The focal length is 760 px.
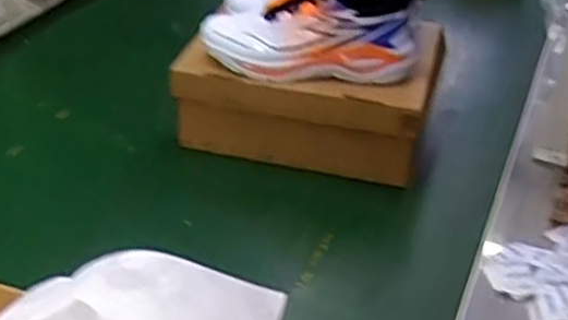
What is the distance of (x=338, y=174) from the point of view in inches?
38.22

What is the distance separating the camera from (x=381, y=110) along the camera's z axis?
884mm

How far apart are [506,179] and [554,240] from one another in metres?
0.184

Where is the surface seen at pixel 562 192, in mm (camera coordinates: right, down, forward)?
(302, 35, 832)

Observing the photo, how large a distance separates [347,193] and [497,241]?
21.2cm

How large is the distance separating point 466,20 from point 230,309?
858 millimetres

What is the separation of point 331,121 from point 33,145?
397mm

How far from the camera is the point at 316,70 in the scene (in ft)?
3.022

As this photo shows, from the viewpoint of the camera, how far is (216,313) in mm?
415

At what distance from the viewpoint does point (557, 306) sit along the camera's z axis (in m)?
0.730

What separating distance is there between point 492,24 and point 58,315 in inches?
36.78

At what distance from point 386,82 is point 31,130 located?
0.467m

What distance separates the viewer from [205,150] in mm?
1001

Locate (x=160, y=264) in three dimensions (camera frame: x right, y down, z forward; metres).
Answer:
(-0.069, 0.059, 0.428)

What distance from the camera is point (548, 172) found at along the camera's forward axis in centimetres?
99.0

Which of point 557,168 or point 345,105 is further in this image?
point 557,168

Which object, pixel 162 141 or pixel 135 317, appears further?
pixel 162 141

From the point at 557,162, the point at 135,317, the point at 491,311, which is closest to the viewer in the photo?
the point at 135,317

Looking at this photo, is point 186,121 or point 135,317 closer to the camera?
point 135,317

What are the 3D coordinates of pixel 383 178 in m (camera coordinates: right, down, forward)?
(0.123, 0.023, 0.952)

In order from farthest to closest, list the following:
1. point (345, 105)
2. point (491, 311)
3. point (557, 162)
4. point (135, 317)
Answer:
point (557, 162)
point (345, 105)
point (491, 311)
point (135, 317)

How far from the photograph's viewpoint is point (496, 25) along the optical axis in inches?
46.73

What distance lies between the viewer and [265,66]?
927mm
